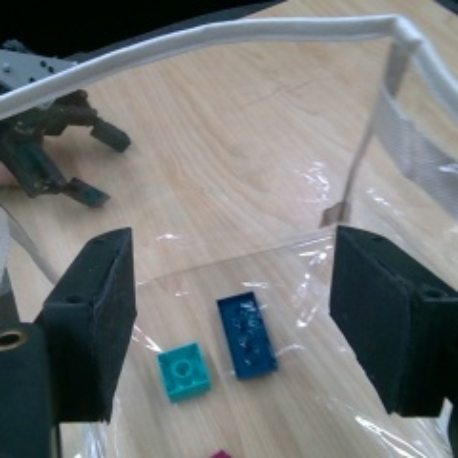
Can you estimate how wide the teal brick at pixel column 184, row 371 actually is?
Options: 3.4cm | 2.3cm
3.4cm
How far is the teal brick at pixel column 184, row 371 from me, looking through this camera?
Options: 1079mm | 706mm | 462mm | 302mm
302mm
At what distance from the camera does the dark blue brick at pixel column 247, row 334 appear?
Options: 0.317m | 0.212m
0.317m
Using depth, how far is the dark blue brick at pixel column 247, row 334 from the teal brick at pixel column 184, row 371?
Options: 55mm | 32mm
55mm
